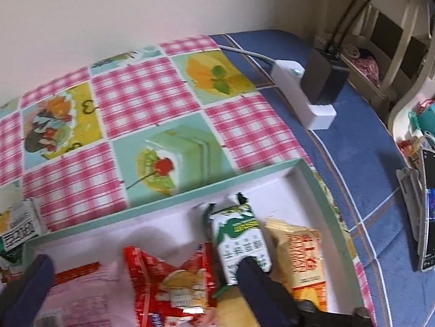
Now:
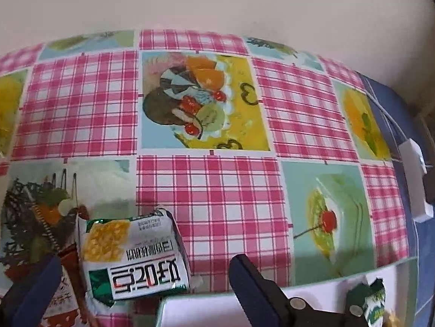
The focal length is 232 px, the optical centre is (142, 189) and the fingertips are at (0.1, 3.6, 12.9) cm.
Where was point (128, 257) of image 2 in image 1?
[11, 227]
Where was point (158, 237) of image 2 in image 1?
[23, 212]
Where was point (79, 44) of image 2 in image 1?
out of view
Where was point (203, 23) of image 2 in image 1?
[61, 69]
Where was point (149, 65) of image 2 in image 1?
[26, 118]
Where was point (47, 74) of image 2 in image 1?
out of view
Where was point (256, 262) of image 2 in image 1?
[96, 214]
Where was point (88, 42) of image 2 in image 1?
out of view
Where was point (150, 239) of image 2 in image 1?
[19, 214]
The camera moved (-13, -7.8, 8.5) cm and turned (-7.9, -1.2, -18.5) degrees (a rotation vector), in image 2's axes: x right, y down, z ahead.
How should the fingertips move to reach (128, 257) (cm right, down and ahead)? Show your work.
Same point in image 1: (11, 227)
Lens distortion: too large to triangulate
Depth ≈ 13.8 cm
Right of the camera = (x − centre x) × depth / focal length = (128 − 142) × 13.8 / 232 = -0.8 cm
Down from the camera = (y − centre y) × depth / focal length = (257 − 189) × 13.8 / 232 = 4.0 cm
From the fingertips = (right, down, depth) − fingertips = (-0.8, 4.0, 13.8) − (0.1, 3.6, 12.9) = (-0.9, 0.4, 0.9) cm
Between the fingers? maybe
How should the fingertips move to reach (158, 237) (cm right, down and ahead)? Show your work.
Same point in image 1: (23, 212)
Lens distortion: too large to triangulate
Depth ≈ 14.1 cm
Right of the camera = (x − centre x) × depth / focal length = (158 − 142) × 14.1 / 232 = 1.0 cm
Down from the camera = (y − centre y) × depth / focal length = (237 − 189) × 14.1 / 232 = 2.9 cm
From the fingertips = (right, down, depth) − fingertips = (1.0, 2.9, 14.1) − (0.1, 3.6, 12.9) = (0.9, -0.7, 1.2) cm
Between the fingers? maybe
